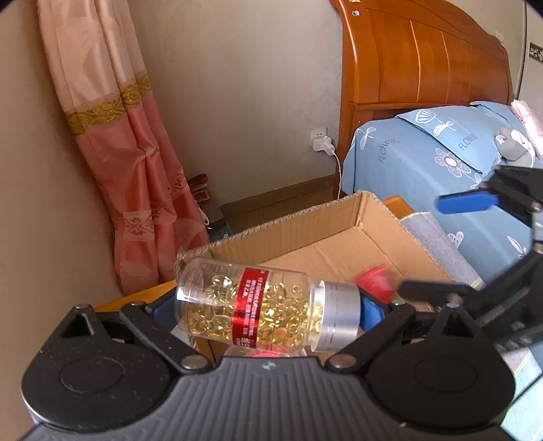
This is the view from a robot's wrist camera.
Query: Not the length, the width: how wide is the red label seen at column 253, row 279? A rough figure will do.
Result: 1 cm.
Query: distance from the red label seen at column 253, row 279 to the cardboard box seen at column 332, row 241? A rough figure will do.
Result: 24 cm.
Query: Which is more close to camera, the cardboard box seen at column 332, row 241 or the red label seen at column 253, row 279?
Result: The red label.
